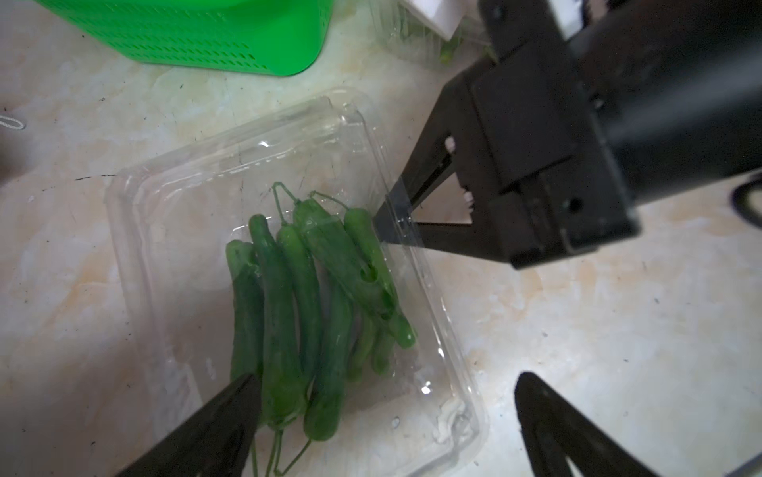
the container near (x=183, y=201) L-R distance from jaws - 16 centimeters to the left
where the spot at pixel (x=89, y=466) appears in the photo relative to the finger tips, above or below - below
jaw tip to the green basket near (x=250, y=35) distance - 22 centimeters
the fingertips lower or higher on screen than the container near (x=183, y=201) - lower
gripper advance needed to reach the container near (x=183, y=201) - 14 centimeters
